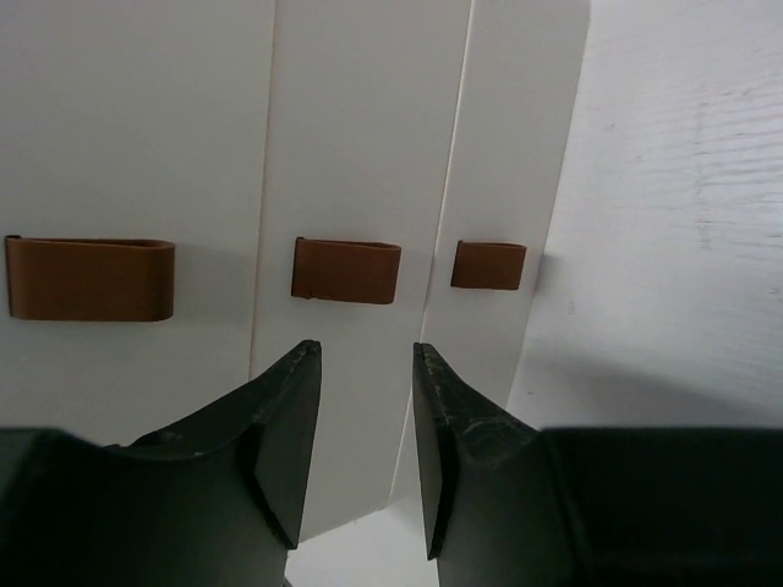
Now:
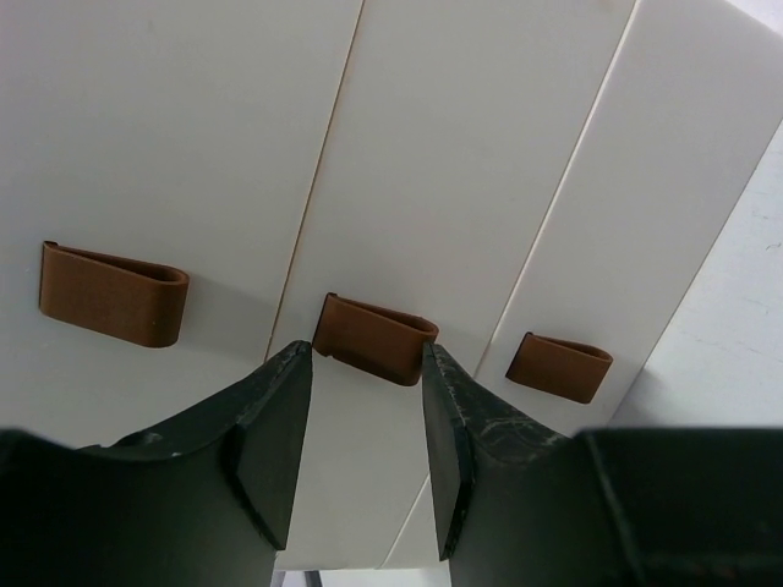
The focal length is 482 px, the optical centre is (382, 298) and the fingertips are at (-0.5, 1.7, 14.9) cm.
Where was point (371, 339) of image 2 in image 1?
[346, 269]
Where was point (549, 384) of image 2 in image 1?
[485, 281]
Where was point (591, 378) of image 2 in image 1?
[514, 266]
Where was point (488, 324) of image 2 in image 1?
[430, 240]
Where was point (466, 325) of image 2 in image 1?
[414, 244]
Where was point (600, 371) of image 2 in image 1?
[519, 258]
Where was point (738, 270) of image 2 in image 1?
[590, 153]
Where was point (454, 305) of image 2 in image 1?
[401, 228]
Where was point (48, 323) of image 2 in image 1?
[27, 326]
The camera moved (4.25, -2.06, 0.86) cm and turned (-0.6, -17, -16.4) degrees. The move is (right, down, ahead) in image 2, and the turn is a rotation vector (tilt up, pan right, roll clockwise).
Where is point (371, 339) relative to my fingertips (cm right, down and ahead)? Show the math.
In image 1: (346, 269)
Lens distortion: small
Corrected for the turn = (346, 269) rotated by (0.6, 17, 16.4) degrees = (500, 275)
Parallax in x = 500 - 371 = 129 px
Pixels from centre = 500 - 382 = 118 px
Depth = (focal length * move right - pixels from centre * move ahead) / parallax = (482 * 4.25 - 118 * 0.86) / 129 = (2048.5 - 101.48) / 129 = 1947.02 / 129 = 15.1 cm
Right of the camera = (x - centre x) * depth / focal length = (371 - 382) * 15.1 / 482 = -0.3 cm
Down from the camera = (y - centre y) * depth / focal length = (339 - 298) * 15.1 / 482 = 1.3 cm
From the fingertips = (right, down, depth) - fingertips = (-0.3, 1.3, 15.1) - (-0.5, 1.7, 14.9) = (0.2, -0.4, 0.2) cm
Between the fingers? yes
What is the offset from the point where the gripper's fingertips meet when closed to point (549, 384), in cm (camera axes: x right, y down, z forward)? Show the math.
In image 1: (485, 281)
Lens distortion: small
Corrected for the turn = (485, 281) rotated by (0.6, 17, 16.4) degrees = (649, 329)
Parallax in x = 649 - 549 = 100 px
Pixels from centre = 649 - 382 = 267 px
Depth = (focal length * move right - pixels from centre * move ahead) / parallax = (482 * 4.25 - 267 * 0.86) / 100 = (2048.5 - 229.62) / 100 = 1818.88 / 100 = 18.2 cm
Right of the camera = (x - centre x) * depth / focal length = (549 - 382) * 18.2 / 482 = 6.3 cm
Down from the camera = (y - centre y) * depth / focal length = (384 - 298) * 18.2 / 482 = 3.2 cm
From the fingertips = (right, down, depth) - fingertips = (6.3, 3.2, 18.2) - (-0.5, 1.7, 14.9) = (6.8, 1.5, 3.3) cm
Between the fingers? no
